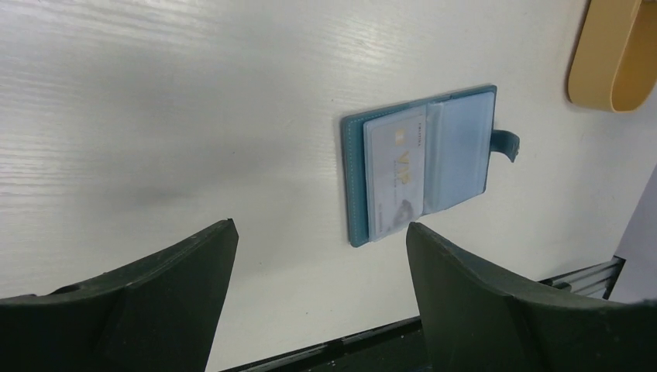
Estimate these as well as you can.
Q1. What's the lateral misalignment of the whitish VIP card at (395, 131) relative to the jaws?
A1. right 4.9 cm

Q2. whats the distance to the card holder at (462, 139) from the gripper fingers
A2. 18.6 cm

Q3. Depth of the whitish VIP card from the viewer?
A3. 24.4 cm

